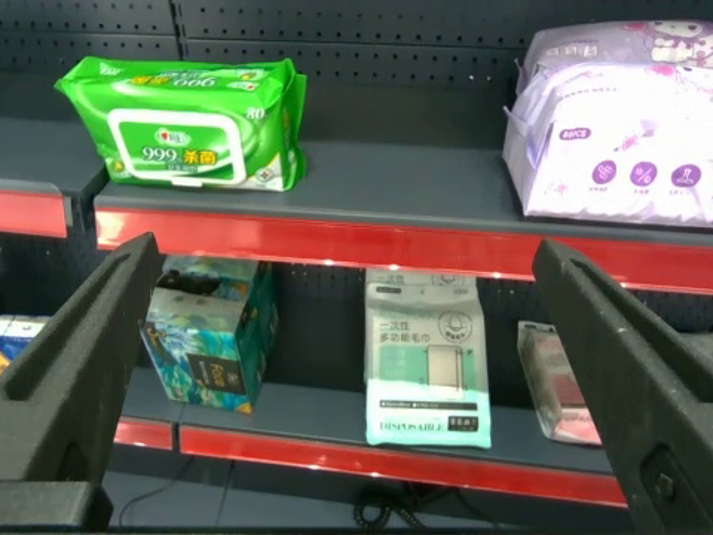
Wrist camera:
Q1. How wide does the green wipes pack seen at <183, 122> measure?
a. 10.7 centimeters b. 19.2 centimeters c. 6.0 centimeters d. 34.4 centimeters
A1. a

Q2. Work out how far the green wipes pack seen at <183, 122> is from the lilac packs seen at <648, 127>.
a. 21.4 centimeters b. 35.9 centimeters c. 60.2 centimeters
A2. b

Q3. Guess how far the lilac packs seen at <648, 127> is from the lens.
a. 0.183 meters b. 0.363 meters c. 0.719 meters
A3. b

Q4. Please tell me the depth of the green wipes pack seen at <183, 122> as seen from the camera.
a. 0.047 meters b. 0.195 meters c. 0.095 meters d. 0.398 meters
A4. d

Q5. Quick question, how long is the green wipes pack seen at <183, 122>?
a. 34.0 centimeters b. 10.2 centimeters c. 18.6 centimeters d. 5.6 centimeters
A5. c

